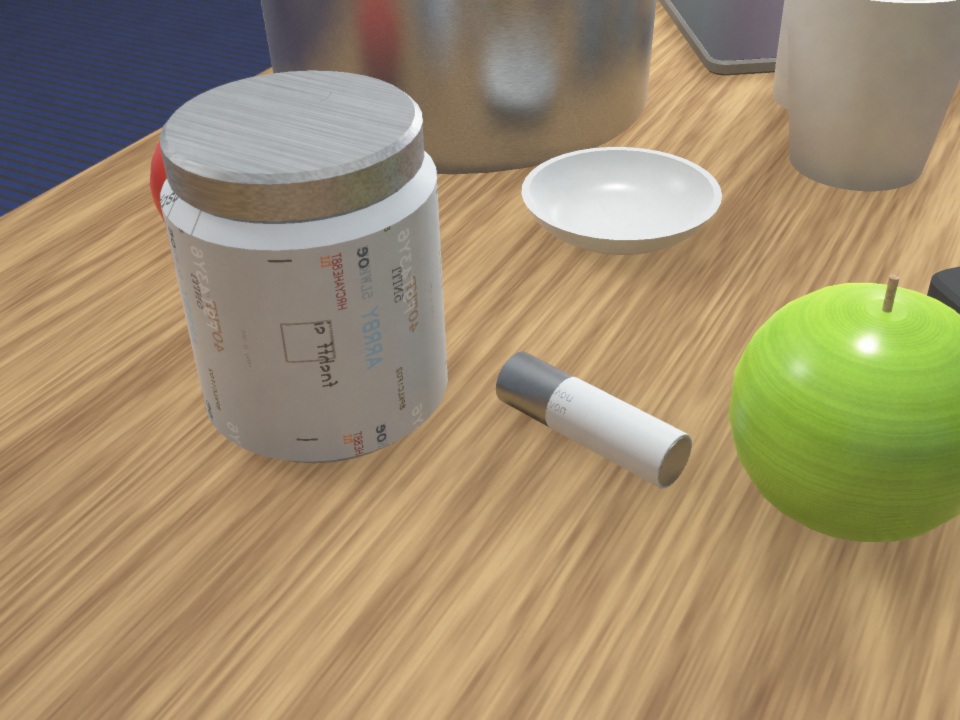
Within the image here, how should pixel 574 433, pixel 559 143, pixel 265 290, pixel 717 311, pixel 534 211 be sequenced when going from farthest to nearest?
pixel 559 143
pixel 534 211
pixel 717 311
pixel 574 433
pixel 265 290

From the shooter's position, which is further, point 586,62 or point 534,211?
point 586,62

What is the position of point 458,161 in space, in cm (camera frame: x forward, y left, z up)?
(50.6, 1.0, 9.1)

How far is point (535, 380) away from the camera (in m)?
0.354

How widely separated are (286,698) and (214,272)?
0.116 metres

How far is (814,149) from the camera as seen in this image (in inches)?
19.13

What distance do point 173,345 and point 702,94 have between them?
0.314 meters

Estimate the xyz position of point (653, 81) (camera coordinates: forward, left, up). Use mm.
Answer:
(592, -93, 149)

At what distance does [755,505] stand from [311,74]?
0.189 m

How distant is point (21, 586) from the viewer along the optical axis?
0.311m

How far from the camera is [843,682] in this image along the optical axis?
27.8 centimetres

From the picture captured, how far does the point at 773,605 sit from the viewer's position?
0.299 meters

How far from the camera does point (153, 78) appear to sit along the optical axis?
2.328 metres

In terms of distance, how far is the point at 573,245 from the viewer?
0.440 m

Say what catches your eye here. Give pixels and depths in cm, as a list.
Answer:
- battery [594, 419]: 34.0 cm
- bowl [621, 199]: 47.8 cm

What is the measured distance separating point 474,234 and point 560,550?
0.604 feet

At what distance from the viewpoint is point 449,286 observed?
1.419 feet

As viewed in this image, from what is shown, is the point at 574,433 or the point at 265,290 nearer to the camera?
the point at 265,290
